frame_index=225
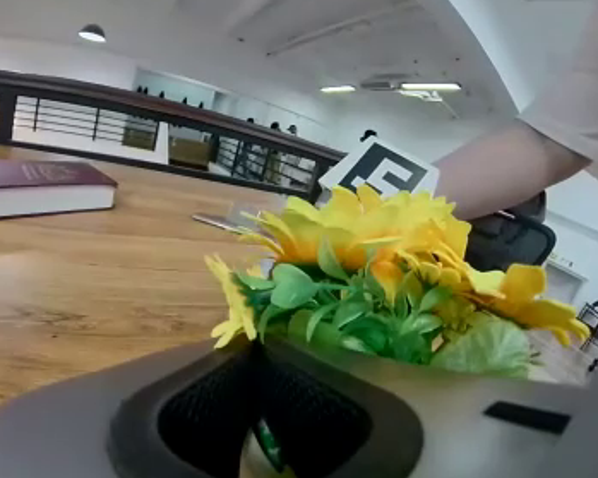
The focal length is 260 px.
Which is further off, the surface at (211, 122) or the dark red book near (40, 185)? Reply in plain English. The surface at (211, 122), by depth.
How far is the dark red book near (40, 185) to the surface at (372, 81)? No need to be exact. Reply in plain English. About 5.98 m apart.
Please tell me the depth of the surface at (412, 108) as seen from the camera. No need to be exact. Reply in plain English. Roughly 4.87 m.
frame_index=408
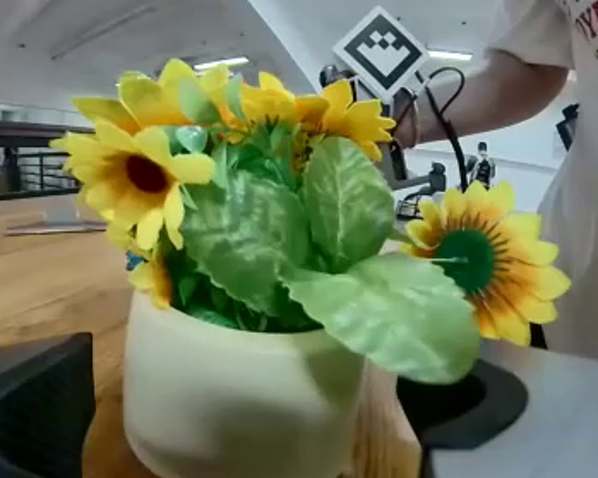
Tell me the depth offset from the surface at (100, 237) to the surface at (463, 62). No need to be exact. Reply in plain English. Roughly 3.25 m farther from the camera.
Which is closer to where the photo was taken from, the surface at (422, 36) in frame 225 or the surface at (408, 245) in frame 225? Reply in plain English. It's the surface at (408, 245) in frame 225.
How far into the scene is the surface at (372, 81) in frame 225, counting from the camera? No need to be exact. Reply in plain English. Roughly 4.88 m from the viewpoint.
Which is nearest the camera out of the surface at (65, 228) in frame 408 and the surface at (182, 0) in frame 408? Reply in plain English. The surface at (65, 228) in frame 408.
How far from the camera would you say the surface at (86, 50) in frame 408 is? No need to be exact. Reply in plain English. Around 3.25 m.
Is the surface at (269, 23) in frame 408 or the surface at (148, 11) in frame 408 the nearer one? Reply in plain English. The surface at (269, 23) in frame 408 sits closer.
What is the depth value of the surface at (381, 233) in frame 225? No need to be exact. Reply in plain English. Somewhere near 0.13 m.
